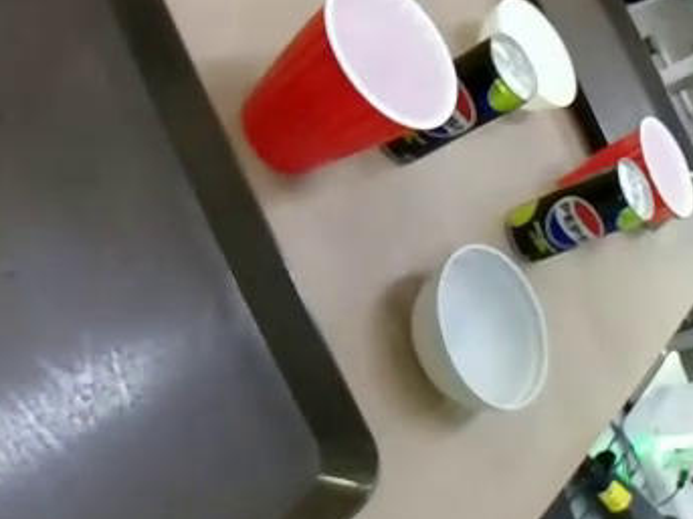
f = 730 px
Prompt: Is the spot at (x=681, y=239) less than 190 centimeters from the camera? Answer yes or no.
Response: yes

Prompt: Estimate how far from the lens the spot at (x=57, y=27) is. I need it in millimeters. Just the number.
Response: 374

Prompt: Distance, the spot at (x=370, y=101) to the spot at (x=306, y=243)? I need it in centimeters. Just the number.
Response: 11.8

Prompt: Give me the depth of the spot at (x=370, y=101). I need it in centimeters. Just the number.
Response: 36.9

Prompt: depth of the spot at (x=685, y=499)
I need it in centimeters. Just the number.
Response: 94.0

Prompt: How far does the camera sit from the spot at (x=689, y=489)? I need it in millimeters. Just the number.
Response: 948

